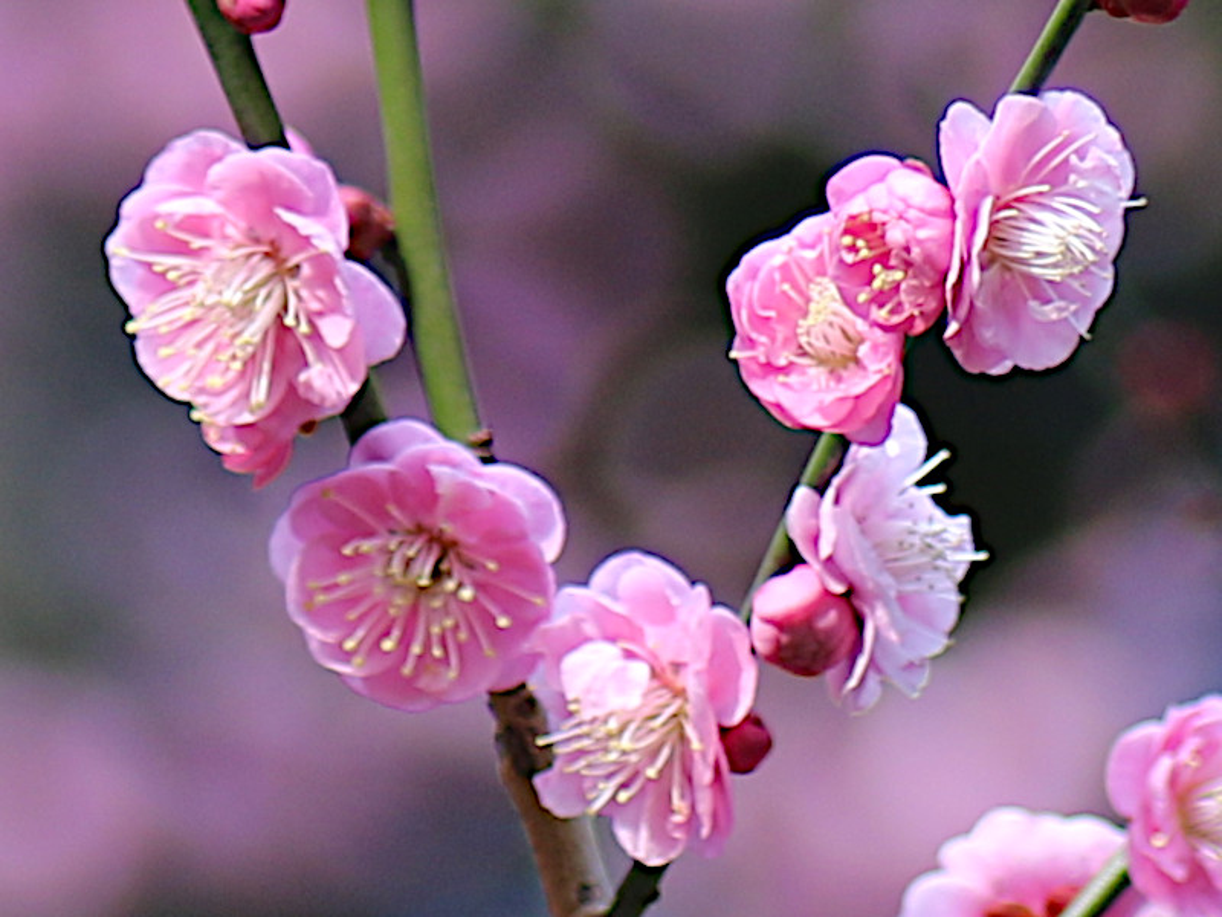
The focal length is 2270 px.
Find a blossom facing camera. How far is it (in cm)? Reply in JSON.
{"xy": [249, 292], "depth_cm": 19.1}
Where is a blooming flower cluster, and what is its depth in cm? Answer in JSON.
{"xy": [935, 263], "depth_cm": 18.3}
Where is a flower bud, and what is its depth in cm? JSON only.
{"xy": [802, 624], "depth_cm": 18.5}
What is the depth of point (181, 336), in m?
0.194
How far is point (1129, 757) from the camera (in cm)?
20.9
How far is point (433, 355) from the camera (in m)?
0.198
